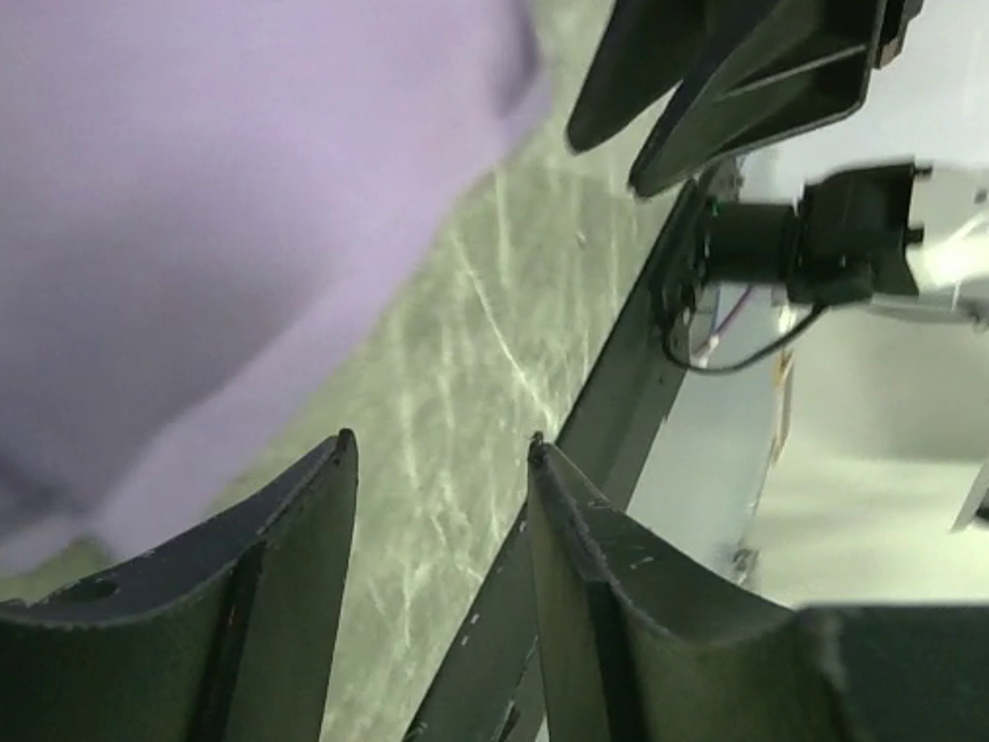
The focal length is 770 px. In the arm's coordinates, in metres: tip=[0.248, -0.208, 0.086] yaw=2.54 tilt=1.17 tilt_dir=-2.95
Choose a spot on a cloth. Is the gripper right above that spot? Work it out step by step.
Cloth: pixel (168, 131)
Spot straight below the gripper: (187, 407)
Gap right in the image ≈ -0.002 m
Gap up in the image ≈ 0.065 m
Image right, in the arm's axes = (cos(yaw), sin(yaw)) = (cos(2.54), sin(2.54)) = (-0.824, 0.566)
Image up, in the arm's axes = (-sin(yaw), cos(yaw)) = (-0.566, -0.824)
Move = gap right × image right + gap up × image up = -0.002 × (-0.824, 0.566) + 0.065 × (-0.566, -0.824) = (-0.035, -0.055) m
Goal = tip + move = (0.248, -0.208) + (-0.035, -0.055) = (0.213, -0.263) m
Distance to move = √((-0.035)² + (-0.055)²) = 0.065 m
Lined up (within 0.02 m)? 0.065 ≥ 0.02, so no
